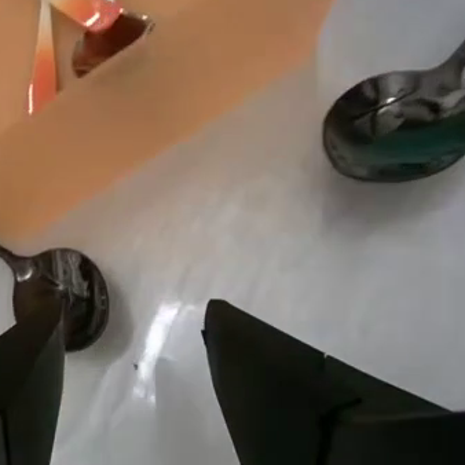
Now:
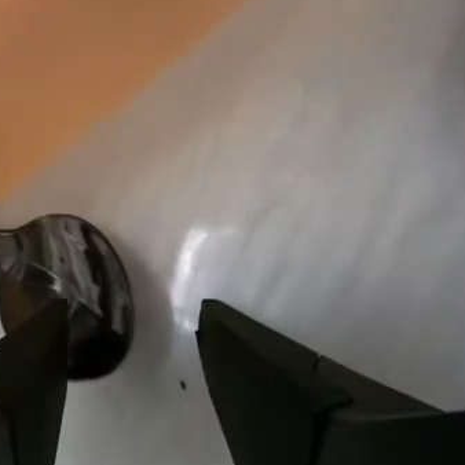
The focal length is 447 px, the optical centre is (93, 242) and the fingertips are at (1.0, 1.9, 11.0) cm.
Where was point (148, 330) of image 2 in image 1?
[113, 328]
